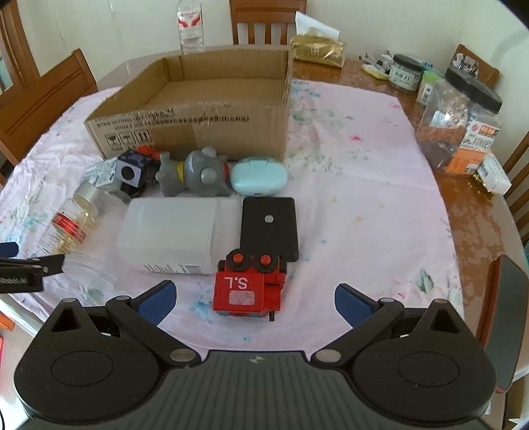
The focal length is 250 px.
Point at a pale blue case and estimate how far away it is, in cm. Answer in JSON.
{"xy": [258, 175], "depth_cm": 24.2}
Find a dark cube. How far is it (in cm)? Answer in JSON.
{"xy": [130, 171], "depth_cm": 23.3}
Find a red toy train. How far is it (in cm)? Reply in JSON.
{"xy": [248, 287], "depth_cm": 17.1}
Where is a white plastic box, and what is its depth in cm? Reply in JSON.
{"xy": [171, 234], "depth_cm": 18.5}
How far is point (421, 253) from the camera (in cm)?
20.8
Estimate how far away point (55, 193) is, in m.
0.274
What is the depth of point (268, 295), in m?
0.174
